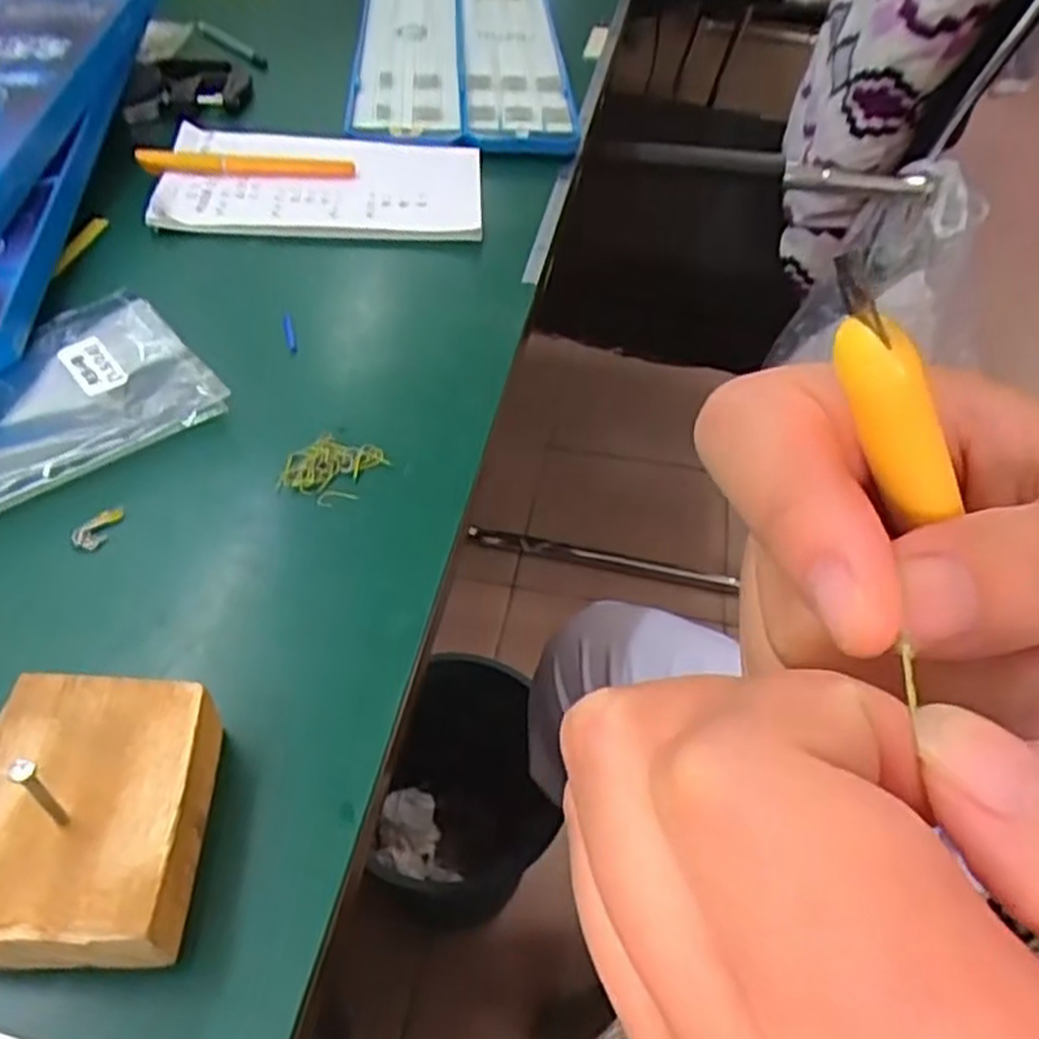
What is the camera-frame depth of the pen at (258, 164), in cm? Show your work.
Edges: (135, 160), (356, 167)
Real size across the view ≈ 15.4 cm
Apparent size = √((356 - 135)² + (167 - 160)²) = 221 px
Focal length ≈ 820 px
Distance = focal length · real size / apparent size = 820 · 15.4 / 221 = 57.1 cm
